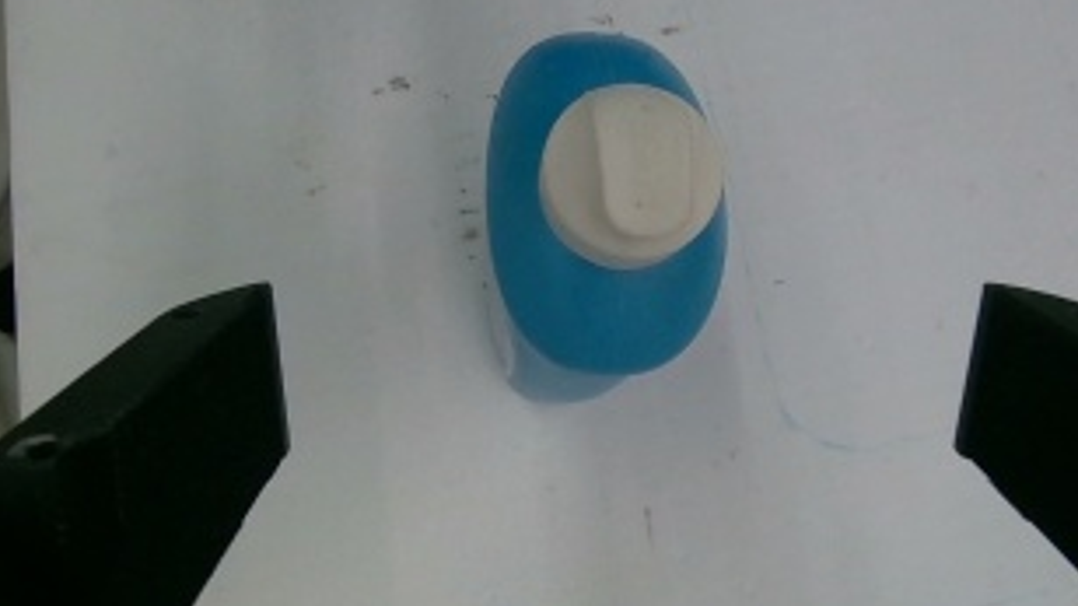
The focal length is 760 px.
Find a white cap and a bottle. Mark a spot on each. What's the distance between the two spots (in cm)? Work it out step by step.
White cap: pixel (631, 159), depth ≈ 12.5 cm
Bottle: pixel (607, 222), depth ≈ 12.6 cm
Difference across the image ≈ 1.1 cm
Depth difference = 12.6 - 12.5 = 0.1 cm
Total distance = √(difference across the image² + depth difference²) = √(1.1² + 0.1²) = 1.1 cm
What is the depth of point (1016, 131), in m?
0.354
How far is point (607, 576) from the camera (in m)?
0.301
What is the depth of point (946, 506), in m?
0.318
